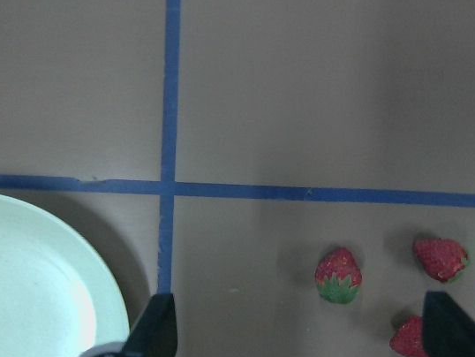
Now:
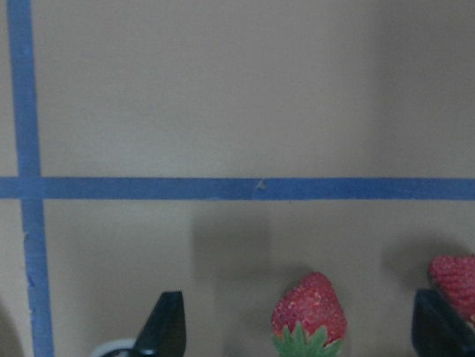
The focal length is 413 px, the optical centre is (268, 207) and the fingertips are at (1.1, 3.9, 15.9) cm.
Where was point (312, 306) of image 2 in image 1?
[342, 264]
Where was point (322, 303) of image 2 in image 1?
[348, 263]
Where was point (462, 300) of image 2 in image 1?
[432, 263]
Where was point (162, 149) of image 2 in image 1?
[248, 167]
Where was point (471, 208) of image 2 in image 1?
[439, 210]
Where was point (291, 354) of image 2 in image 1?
[329, 293]
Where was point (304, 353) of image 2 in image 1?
[337, 292]
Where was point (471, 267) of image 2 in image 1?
[439, 244]
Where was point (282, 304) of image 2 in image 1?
[323, 264]
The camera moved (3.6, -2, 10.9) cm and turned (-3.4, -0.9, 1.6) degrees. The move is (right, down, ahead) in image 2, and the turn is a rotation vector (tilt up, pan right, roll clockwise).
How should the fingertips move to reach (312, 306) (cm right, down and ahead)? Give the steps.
In image 1: (342, 264)
Lens distortion: small
Corrected for the turn = (342, 264) rotated by (3.4, 0.9, -1.6) degrees = (349, 237)
Disparity in y = 237 - 306 = -69 px
Pixels from centre = 237 - 207 = 30 px
Depth = (focal length * move down - pixels from centre * move ahead) / disparity = (413 * (-2) - 30 * 10.9) / (-69) = (-826 - 327) / (-69) = -1153 / (-69) = 16.7 cm
Right of the camera = (x - centre x) * depth / focal length = (312 - 268) * 16.7 / 413 = 1.8 cm
Down from the camera = (y - centre y) * depth / focal length = (306 - 207) * 16.7 / 413 = 4.0 cm
From the fingertips = (right, down, depth) - fingertips = (1.8, 4.0, 16.7) - (1.1, 3.9, 15.9) = (0.7, 0.1, 0.8) cm
Between the fingers? maybe
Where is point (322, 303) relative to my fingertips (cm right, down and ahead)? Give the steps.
In image 1: (348, 263)
Lens distortion: small
Corrected for the turn = (348, 263) rotated by (3.4, 0.9, -1.6) degrees = (355, 236)
Disparity in y = 236 - 303 = -67 px
Pixels from centre = 236 - 207 = 29 px
Depth = (focal length * move down - pixels from centre * move ahead) / disparity = (413 * (-2) - 29 * 10.9) / (-67) = (-826 - 316.1) / (-67) = -1142.1 / (-67) = 17.0 cm
Right of the camera = (x - centre x) * depth / focal length = (322 - 268) * 17.0 / 413 = 2.2 cm
Down from the camera = (y - centre y) * depth / focal length = (303 - 207) * 17.0 / 413 = 4.0 cm
From the fingertips = (right, down, depth) - fingertips = (2.2, 4.0, 17.0) - (1.1, 3.9, 15.9) = (1.1, 0.1, 1.1) cm
Between the fingers? maybe
